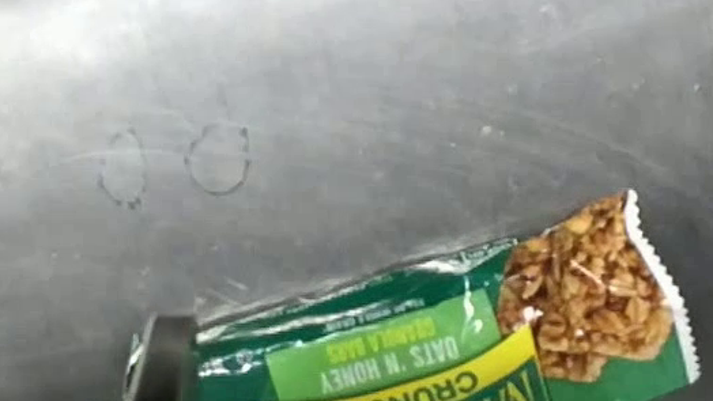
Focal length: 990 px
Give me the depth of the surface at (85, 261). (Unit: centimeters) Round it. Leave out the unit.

24

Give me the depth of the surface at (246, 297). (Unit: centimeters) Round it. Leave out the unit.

24

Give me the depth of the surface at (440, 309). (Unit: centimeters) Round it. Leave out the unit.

22

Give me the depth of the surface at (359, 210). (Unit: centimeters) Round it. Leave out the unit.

24

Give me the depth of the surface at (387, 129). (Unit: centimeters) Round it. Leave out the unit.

24

